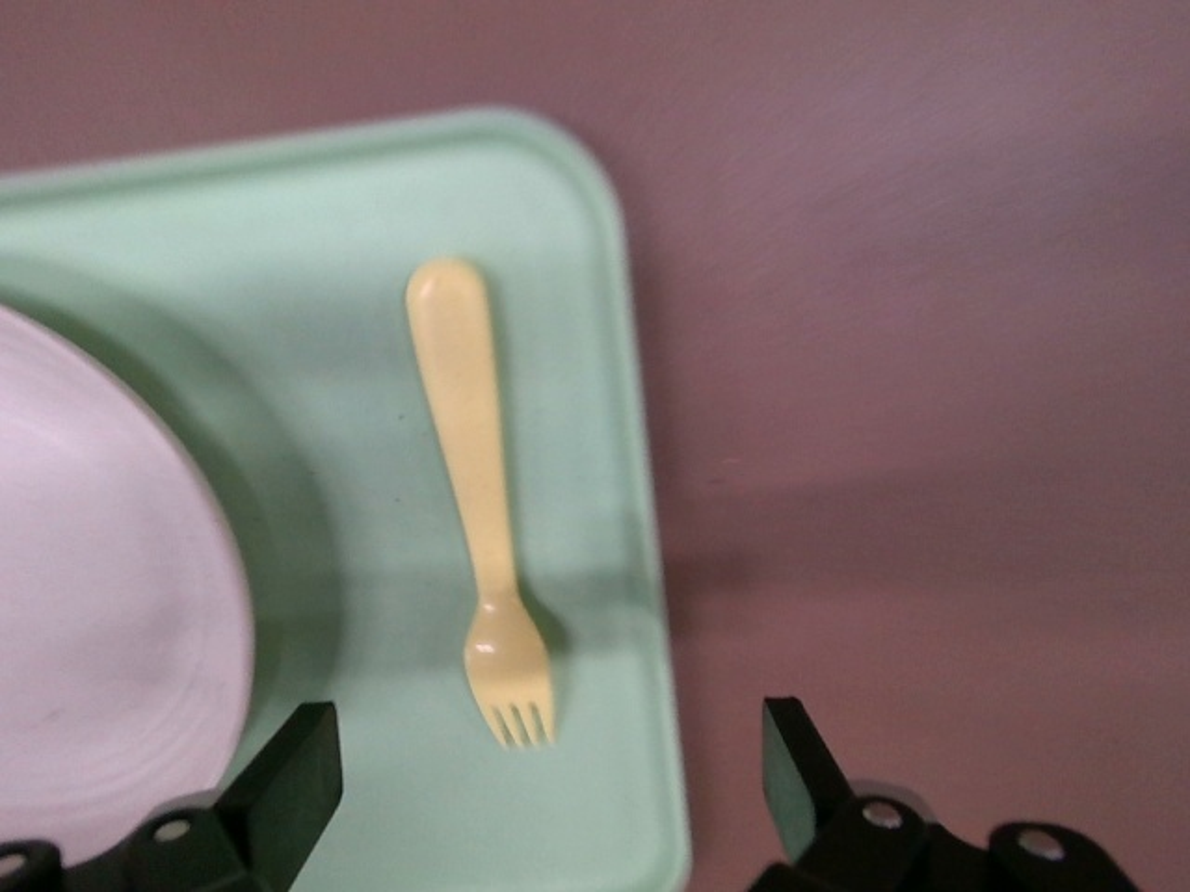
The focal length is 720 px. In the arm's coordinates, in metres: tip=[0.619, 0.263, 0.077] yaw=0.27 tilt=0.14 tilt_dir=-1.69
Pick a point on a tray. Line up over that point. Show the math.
Tray: at (595, 279)
Spot straight below the gripper: (575, 584)
Gap right in the image ≈ 0.008 m
Gap up in the image ≈ 0.094 m
Image right, in the arm's axes = (cos(yaw), sin(yaw)) = (cos(0.27), sin(0.27)) = (0.964, 0.267)
Image up, in the arm's axes = (-sin(yaw), cos(yaw)) = (-0.267, 0.964)
Move = gap right × image right + gap up × image up = 0.008 × (0.964, 0.267) + 0.094 × (-0.267, 0.964) = (-0.017, 0.093) m
Goal = tip + move = (0.619, 0.263) + (-0.017, 0.093) = (0.602, 0.356) m
Length of the move = √((-0.017)² + 0.093²) = 0.095 m
Lined up already (within 0.02 m)? 0.095 ≥ 0.02, so no
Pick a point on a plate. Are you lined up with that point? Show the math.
Plate: at (93, 595)
Spot straight below the gripper: (575, 584)
Gap right in the image ≈ -0.156 m
Gap up in the image ≈ -0.004 m
Image right, in the arm's axes = (cos(yaw), sin(yaw)) = (cos(0.27), sin(0.27)) = (0.964, 0.267)
Image up, in the arm's axes = (-sin(yaw), cos(yaw)) = (-0.267, 0.964)
Move = gap right × image right + gap up × image up = -0.156 × (0.964, 0.267) + (-0.004) × (-0.267, 0.964) = (-0.149, -0.046) m
Goal = tip + move = (0.619, 0.263) + (-0.149, -0.046) = (0.470, 0.217) m
Length of the move = √((-0.149)² + (-0.046)²) = 0.156 m
Lined up (within 0.02 m)? 0.156 ≥ 0.02, so no
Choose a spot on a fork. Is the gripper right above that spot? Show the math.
Fork: at (480, 504)
Spot straight below the gripper: (575, 584)
Gap right in the image ≈ -0.027 m
Gap up in the image ≈ 0.028 m
Image right, in the arm's axes = (cos(yaw), sin(yaw)) = (cos(0.27), sin(0.27)) = (0.964, 0.267)
Image up, in the arm's axes = (-sin(yaw), cos(yaw)) = (-0.267, 0.964)
Move = gap right × image right + gap up × image up = -0.027 × (0.964, 0.267) + 0.028 × (-0.267, 0.964) = (-0.034, 0.020) m
Goal = tip + move = (0.619, 0.263) + (-0.034, 0.020) = (0.585, 0.283) m
Length of the move = √((-0.034)² + 0.020²) = 0.039 m
Lined up (within 0.02 m)? 0.039 ≥ 0.02, so no
